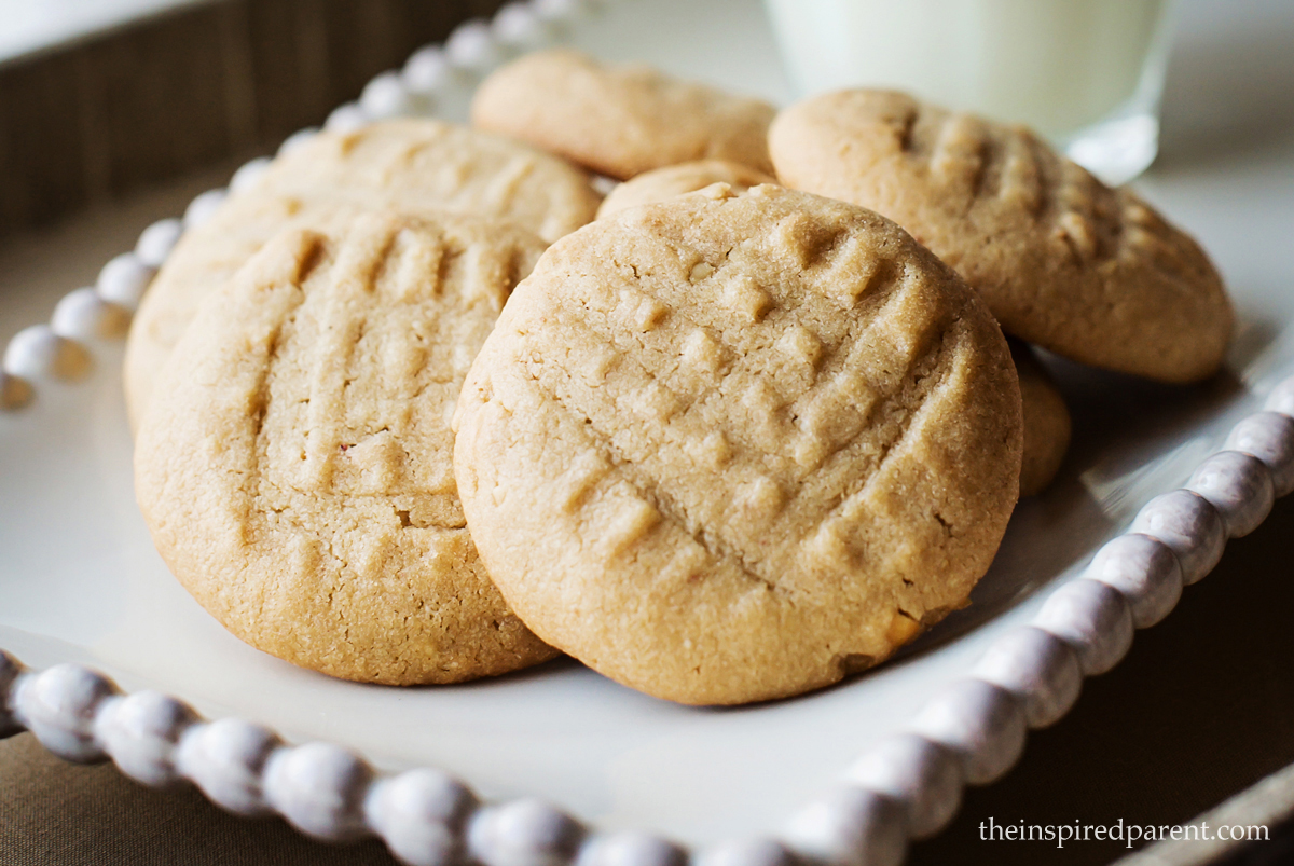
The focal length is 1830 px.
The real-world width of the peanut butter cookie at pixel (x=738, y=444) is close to 64 millimeters.
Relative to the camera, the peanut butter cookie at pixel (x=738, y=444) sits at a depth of 206 millimeters.
